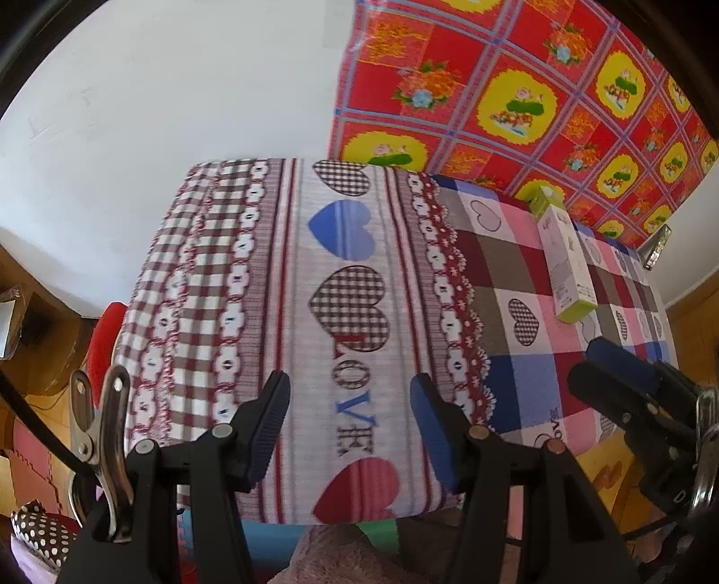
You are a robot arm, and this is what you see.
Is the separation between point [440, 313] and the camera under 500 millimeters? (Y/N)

Y

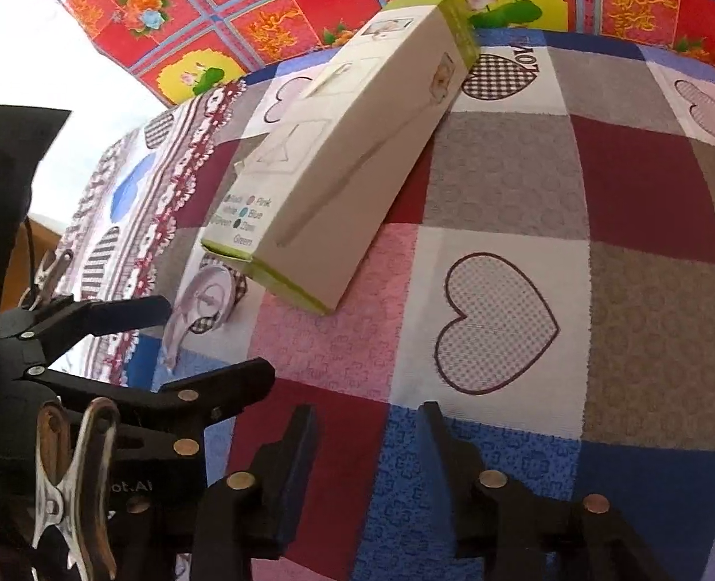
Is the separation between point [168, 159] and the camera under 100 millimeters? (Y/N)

N

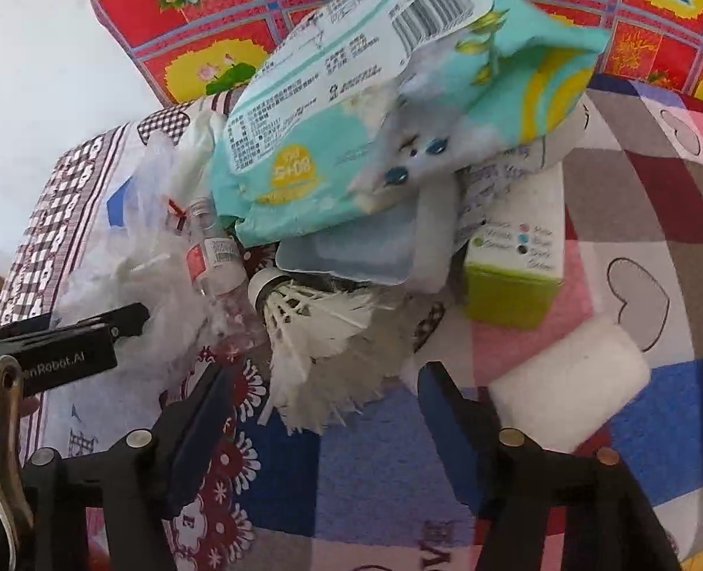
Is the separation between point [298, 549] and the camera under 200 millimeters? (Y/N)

Y

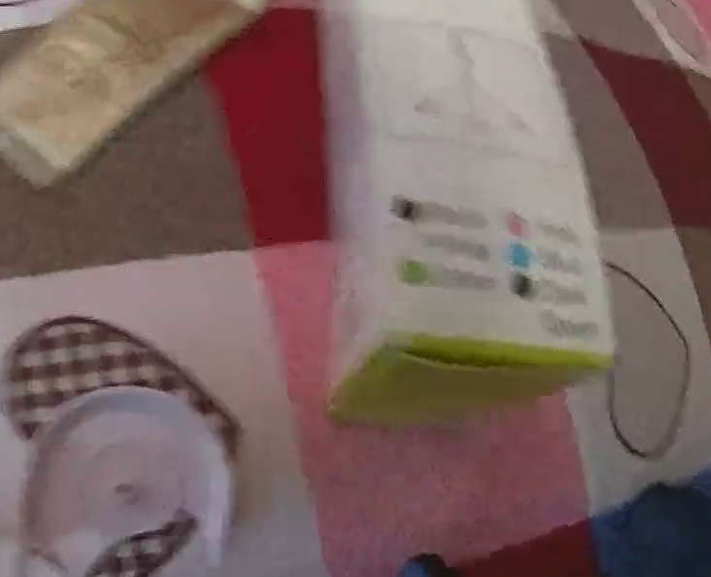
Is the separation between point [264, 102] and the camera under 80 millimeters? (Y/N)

N

